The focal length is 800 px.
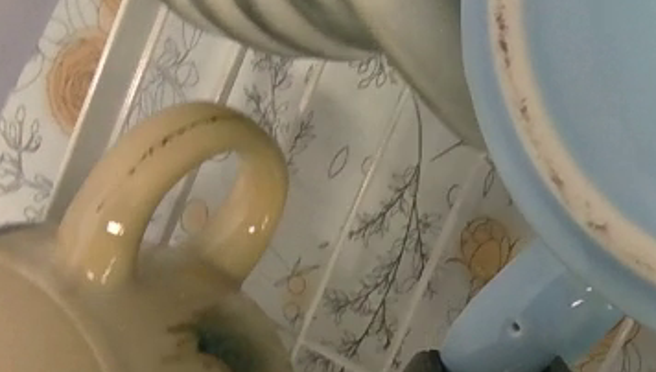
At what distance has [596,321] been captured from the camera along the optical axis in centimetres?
12.7

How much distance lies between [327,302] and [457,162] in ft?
0.210

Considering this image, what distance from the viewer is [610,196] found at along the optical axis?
0.099m

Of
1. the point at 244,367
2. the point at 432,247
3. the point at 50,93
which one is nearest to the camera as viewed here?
the point at 244,367

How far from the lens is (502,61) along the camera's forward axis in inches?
4.11

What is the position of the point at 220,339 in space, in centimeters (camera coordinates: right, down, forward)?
(-2.3, 3.4, 18.1)

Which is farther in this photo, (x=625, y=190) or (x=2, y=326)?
(x=2, y=326)

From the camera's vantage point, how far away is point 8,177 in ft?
1.097

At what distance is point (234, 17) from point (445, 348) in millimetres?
76

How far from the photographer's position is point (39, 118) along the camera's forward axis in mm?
329

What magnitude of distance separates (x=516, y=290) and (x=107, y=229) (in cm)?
8.6

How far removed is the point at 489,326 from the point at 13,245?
99mm

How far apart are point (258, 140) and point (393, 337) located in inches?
3.82

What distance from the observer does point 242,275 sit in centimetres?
20.7

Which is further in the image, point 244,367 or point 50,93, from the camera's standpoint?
point 50,93

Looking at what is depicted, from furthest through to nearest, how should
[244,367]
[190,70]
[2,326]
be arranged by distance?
[190,70] > [244,367] > [2,326]

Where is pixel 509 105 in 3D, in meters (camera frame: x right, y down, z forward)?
(0.024, -0.011, 0.104)

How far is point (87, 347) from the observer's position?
0.160 metres

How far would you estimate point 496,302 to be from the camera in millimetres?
130

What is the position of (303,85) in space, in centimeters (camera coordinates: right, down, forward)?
(-0.7, -3.3, 27.6)

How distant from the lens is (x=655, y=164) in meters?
0.098

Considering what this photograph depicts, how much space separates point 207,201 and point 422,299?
77mm

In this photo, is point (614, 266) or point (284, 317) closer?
point (614, 266)
